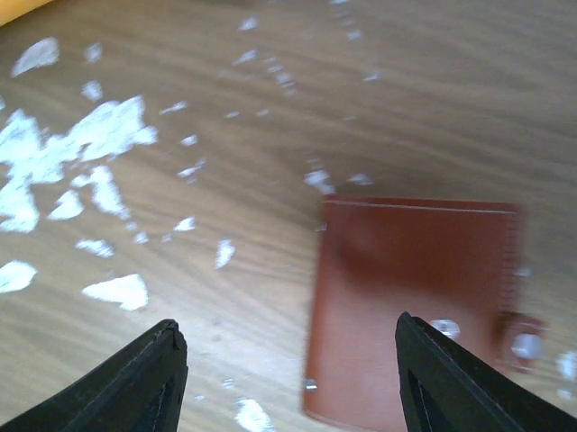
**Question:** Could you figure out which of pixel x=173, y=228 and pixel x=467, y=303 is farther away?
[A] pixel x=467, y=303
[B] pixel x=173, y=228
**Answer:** B

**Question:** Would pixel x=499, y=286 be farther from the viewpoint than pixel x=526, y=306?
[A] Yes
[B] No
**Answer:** B

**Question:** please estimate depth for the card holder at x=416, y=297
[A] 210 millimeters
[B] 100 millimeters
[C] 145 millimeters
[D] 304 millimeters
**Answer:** C

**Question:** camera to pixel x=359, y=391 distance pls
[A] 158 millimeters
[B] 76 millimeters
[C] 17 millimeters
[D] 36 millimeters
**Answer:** A

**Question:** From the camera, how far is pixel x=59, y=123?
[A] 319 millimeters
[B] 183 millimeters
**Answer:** B

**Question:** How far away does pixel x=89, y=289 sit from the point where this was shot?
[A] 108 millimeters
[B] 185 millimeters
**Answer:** B

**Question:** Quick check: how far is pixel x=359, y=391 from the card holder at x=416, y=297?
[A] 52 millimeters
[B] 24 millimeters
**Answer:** A

